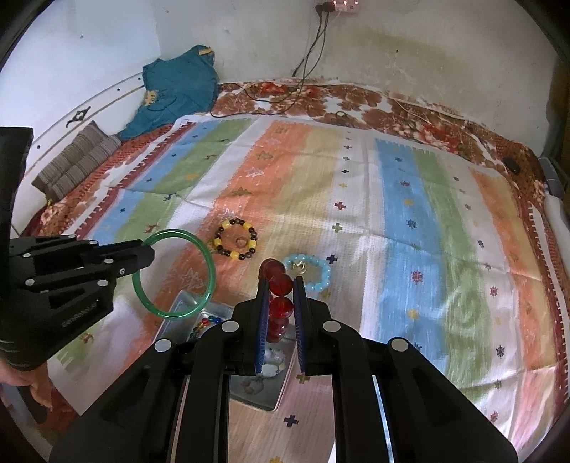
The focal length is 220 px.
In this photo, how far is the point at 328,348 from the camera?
0.069 metres

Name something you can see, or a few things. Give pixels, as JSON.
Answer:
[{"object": "glossy red bead bracelet", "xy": [282, 308]}]

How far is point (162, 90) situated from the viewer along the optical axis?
2.379 ft

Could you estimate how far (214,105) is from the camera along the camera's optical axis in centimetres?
75.0

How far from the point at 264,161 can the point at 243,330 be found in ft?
1.501

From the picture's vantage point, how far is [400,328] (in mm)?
243

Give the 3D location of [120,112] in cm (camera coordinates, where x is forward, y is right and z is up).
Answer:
(71.1, -79.0, 58.4)

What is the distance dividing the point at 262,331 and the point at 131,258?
0.385 ft

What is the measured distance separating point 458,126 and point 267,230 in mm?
861

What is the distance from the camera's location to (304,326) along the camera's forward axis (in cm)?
7.9

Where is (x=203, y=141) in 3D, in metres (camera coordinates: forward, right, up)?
(0.571, -0.238, 0.268)

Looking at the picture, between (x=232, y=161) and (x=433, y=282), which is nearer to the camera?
(x=433, y=282)

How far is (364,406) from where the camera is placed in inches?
1.60

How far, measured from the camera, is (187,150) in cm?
54.9

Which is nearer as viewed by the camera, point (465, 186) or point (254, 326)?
point (254, 326)

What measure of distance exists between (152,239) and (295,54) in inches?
37.68

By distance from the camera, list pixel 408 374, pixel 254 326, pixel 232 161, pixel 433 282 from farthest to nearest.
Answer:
pixel 232 161 > pixel 433 282 > pixel 254 326 > pixel 408 374

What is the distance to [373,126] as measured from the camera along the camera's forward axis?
0.621 metres
